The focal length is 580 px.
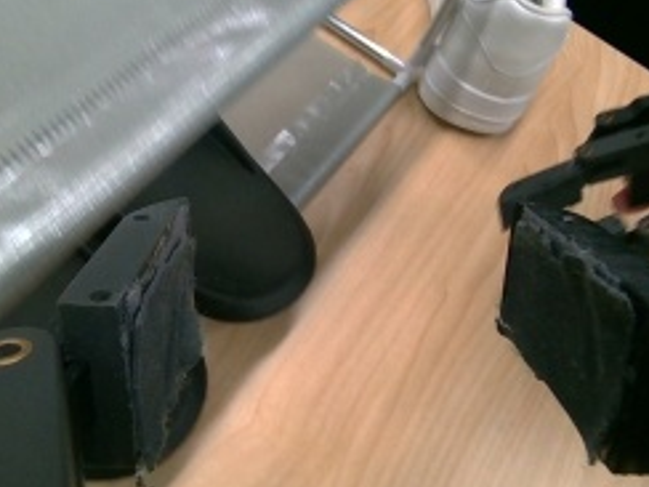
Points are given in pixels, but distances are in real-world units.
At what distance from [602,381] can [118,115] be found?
0.116 m

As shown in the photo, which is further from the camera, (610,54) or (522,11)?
(610,54)

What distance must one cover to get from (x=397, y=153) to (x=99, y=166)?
30.5cm

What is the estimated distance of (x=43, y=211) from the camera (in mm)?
124

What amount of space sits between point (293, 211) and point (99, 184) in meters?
0.199

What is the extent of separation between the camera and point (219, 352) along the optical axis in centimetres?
31.1

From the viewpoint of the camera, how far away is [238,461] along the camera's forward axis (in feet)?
0.945

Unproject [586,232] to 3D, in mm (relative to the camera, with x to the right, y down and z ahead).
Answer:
(41, -2, 92)

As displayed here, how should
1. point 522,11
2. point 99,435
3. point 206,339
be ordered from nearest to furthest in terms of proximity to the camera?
point 99,435
point 206,339
point 522,11

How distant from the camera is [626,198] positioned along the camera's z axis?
0.283 metres

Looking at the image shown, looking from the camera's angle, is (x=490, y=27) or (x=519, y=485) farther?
(x=490, y=27)

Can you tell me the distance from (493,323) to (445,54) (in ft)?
0.615

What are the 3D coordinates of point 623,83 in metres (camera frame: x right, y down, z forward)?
(0.264, -0.141, 0.521)

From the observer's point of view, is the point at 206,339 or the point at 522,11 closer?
the point at 206,339

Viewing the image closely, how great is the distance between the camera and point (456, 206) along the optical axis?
403 mm

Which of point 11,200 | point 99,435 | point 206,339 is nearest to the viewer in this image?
point 99,435

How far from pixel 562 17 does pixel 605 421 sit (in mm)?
353

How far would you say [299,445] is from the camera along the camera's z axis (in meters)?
0.300

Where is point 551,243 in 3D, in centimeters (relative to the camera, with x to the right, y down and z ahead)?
(3.6, 0.0, 9.3)

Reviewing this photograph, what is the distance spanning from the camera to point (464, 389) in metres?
0.341

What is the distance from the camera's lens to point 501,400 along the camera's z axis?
0.344m

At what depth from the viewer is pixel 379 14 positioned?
478 mm

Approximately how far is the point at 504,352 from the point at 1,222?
306mm
